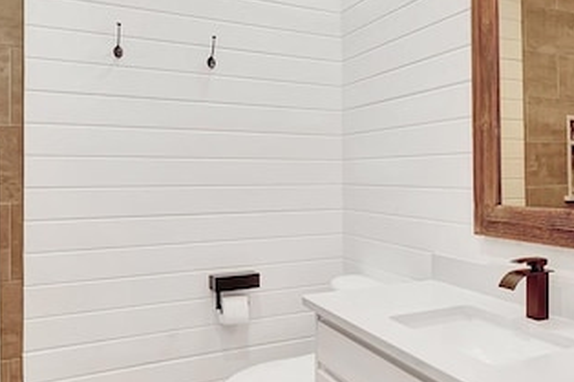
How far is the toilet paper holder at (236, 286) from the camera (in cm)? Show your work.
Edges: (208, 284), (260, 284)
Actual size ≈ 23.9 cm
Size in the image = 260 - 208 = 52 px
Focal length ≈ 570 px
Distance from the camera = focal length × actual size / size in the image = 570 × 23.9 / 52 = 262.0 cm
